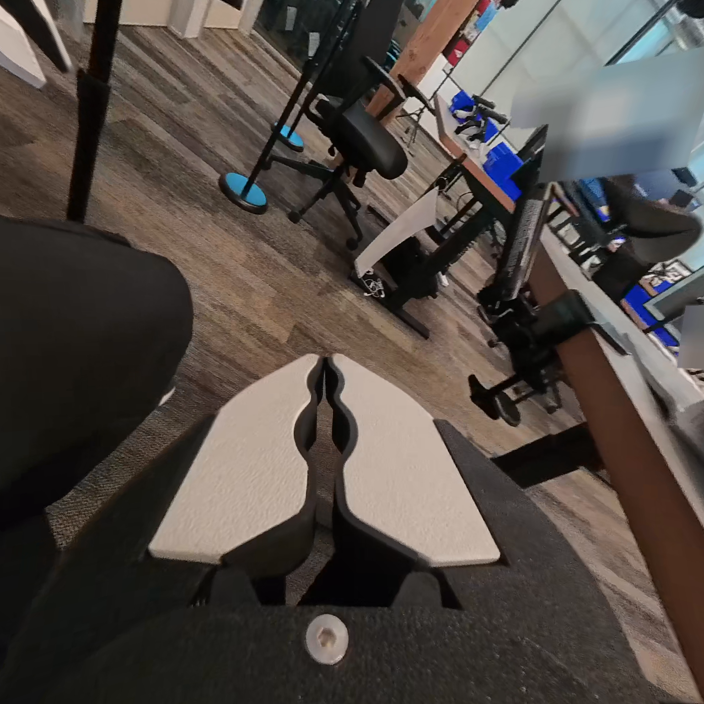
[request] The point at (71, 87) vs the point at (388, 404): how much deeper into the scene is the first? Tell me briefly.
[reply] Roughly 1347 mm.
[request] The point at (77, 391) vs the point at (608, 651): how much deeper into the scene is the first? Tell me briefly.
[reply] Roughly 127 mm.
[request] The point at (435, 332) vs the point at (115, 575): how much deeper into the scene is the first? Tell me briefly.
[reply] Roughly 2220 mm.
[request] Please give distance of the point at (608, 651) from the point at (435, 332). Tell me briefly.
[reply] Estimated: 2274 mm.
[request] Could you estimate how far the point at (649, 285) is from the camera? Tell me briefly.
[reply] About 3173 mm.
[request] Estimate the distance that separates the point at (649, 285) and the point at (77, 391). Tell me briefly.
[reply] Just about 3938 mm.
